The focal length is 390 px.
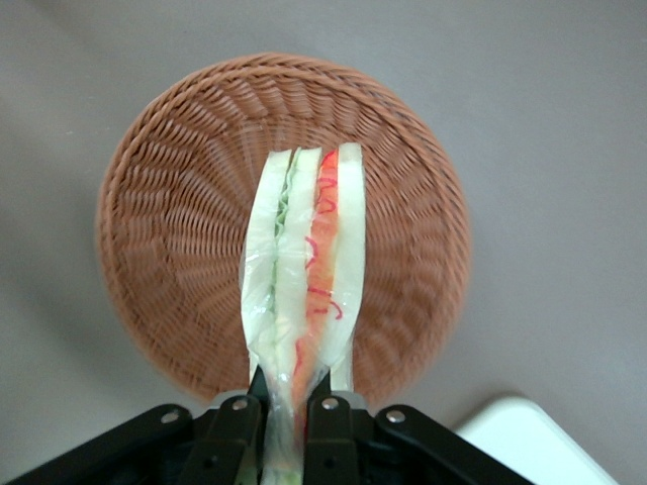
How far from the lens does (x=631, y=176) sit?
32.1cm

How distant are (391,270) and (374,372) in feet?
0.286

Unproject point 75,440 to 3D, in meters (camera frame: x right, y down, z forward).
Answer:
(-0.270, 0.207, 0.420)

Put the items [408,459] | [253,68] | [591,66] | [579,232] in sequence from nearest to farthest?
[408,459] < [253,68] < [591,66] < [579,232]

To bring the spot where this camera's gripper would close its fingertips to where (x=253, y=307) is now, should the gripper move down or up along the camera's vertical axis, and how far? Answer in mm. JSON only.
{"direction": "up", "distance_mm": 31}

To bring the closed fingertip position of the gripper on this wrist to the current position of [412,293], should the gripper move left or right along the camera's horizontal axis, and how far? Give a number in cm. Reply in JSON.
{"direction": "right", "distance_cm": 8.5}

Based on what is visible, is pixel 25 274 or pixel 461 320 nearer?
pixel 461 320

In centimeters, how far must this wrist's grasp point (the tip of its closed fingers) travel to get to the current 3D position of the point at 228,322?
21.3

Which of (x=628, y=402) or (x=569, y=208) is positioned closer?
(x=569, y=208)

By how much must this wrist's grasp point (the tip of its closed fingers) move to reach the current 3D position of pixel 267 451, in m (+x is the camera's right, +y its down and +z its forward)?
(-0.006, 0.011, -0.042)

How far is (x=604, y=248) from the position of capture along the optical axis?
0.334m

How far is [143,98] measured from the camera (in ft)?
1.117

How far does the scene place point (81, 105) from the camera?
0.346 m

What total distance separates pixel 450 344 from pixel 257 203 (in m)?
0.273

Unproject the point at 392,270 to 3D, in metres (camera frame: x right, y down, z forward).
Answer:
(0.058, 0.020, 0.342)

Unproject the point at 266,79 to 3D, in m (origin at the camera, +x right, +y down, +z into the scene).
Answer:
(-0.043, -0.121, 0.281)

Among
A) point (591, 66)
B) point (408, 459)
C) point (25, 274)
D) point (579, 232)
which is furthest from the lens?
point (25, 274)

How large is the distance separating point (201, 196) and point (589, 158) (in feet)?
1.072

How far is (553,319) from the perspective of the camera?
0.351 meters

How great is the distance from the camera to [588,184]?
32.5cm

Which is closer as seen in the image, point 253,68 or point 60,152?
point 253,68

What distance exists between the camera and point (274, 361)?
0.434 feet

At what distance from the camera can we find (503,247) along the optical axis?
0.341m

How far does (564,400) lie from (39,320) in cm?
51.9

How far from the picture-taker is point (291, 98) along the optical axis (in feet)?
0.982

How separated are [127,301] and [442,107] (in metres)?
0.308

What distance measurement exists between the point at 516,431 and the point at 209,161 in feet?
1.244
